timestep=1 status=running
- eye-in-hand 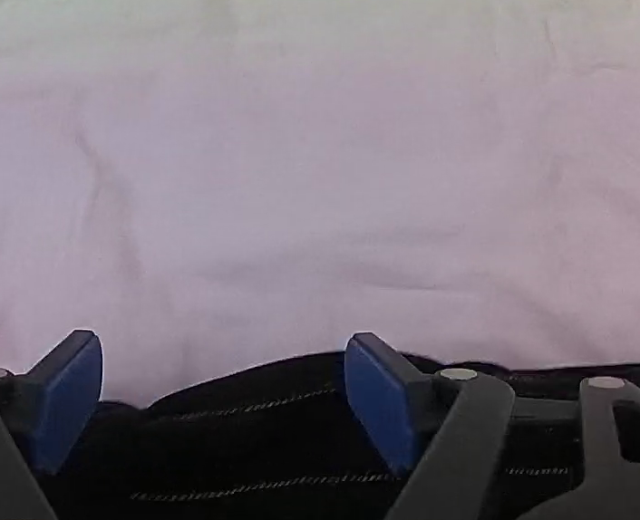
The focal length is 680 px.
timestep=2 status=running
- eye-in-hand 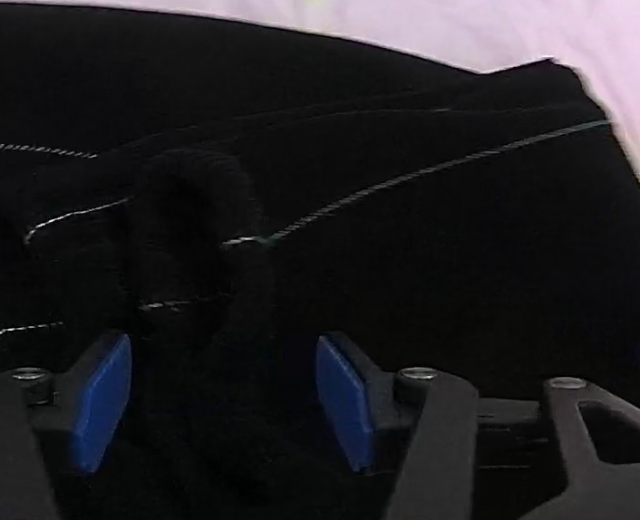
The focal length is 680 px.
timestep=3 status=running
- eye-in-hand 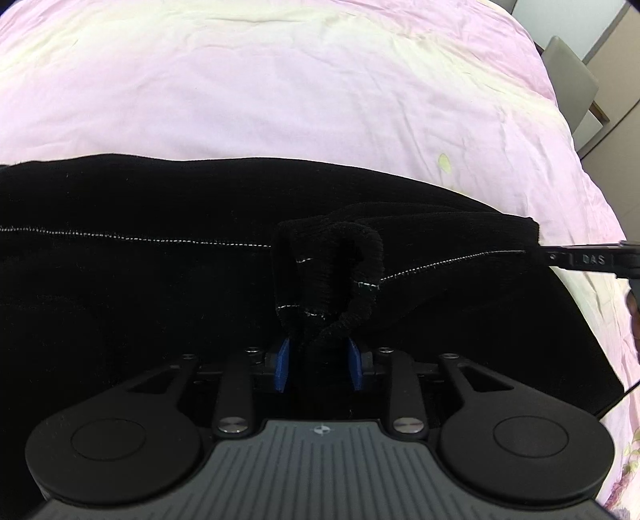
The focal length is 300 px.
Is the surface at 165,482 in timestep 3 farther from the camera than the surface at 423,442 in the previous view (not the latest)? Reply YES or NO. NO
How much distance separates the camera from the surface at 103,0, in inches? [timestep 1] 17
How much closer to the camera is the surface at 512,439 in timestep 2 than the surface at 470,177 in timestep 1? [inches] 11
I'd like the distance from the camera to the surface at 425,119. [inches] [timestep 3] 12
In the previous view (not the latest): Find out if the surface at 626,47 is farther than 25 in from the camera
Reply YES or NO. NO
